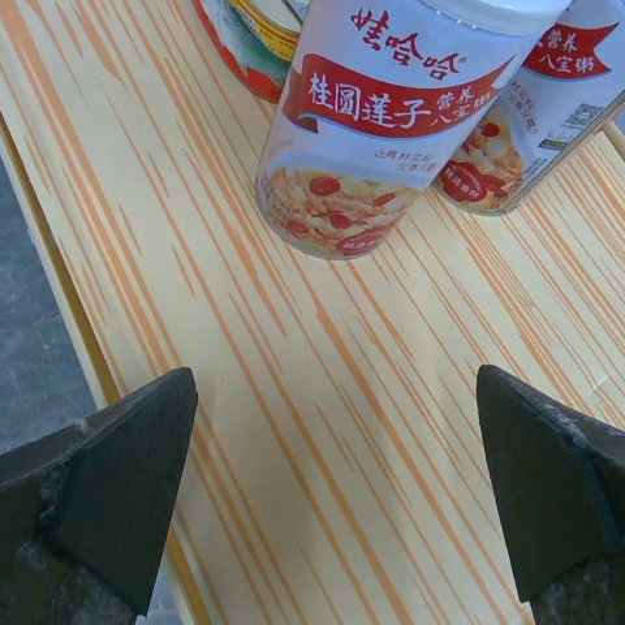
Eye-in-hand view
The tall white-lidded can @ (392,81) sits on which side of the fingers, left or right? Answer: Right.
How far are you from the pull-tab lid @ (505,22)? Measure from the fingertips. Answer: 10.2 centimetres.
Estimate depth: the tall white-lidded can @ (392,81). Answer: 13.6 centimetres.
